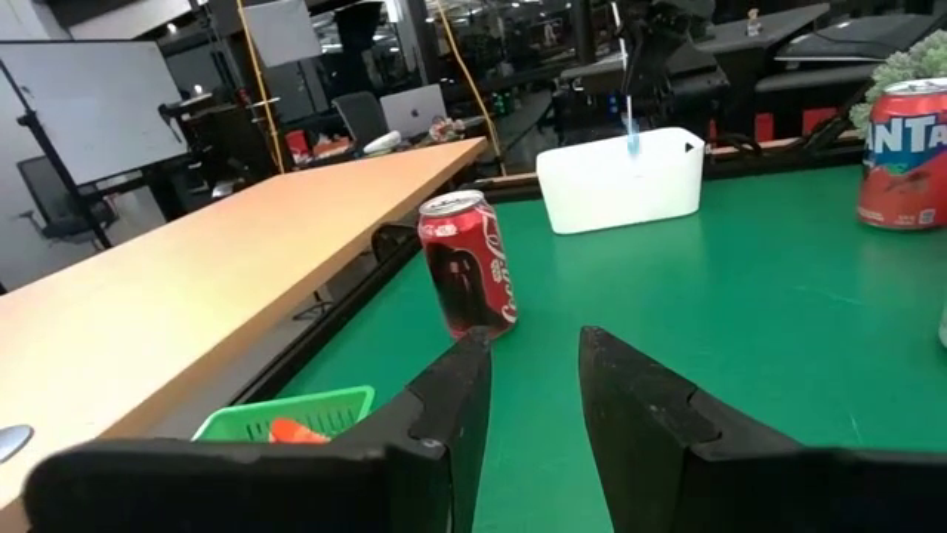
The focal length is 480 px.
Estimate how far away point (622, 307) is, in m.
0.425
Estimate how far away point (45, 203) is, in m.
3.190
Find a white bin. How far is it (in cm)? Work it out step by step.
Location: (610, 190)
Edges: (543, 193), (701, 167)
Span in the image = √((701 - 543)² + (193 - 167)²) = 160 px
True span ≈ 18.3 cm
Depth = focal length × true span / span in the image = 480 × 18.3 / 160 = 54.9 cm
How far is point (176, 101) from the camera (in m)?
2.495
